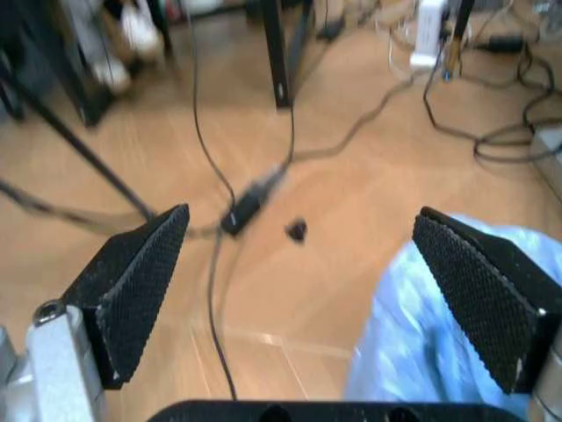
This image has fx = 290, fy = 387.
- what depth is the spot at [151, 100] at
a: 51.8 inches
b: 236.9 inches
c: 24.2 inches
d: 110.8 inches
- a
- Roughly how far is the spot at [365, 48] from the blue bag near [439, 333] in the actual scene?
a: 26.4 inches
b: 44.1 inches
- b
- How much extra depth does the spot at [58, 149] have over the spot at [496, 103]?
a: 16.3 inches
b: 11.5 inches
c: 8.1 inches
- a
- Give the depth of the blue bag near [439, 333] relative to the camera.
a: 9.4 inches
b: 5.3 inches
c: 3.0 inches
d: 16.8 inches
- a
